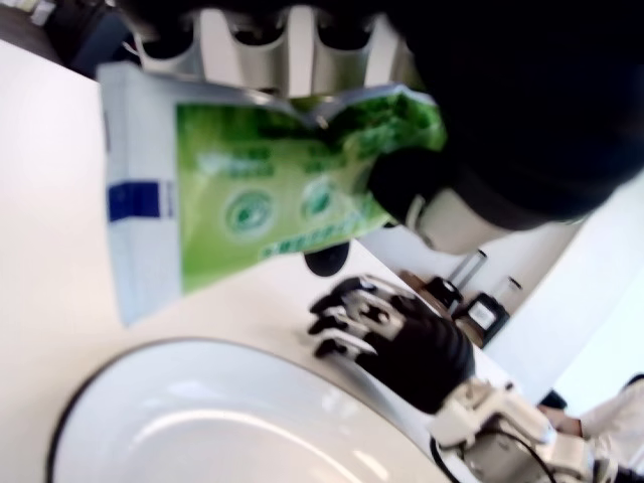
[INFO] the point at x=350, y=288 depth from viewpoint: 28.1 cm
[INFO] viewer distance to the point at x=404, y=329: 26.4 cm
[INFO] spatial distance the point at x=354, y=346 to the point at x=339, y=344: 1.2 cm
[INFO] real distance the point at x=350, y=288 to the point at x=342, y=320: 2.2 cm
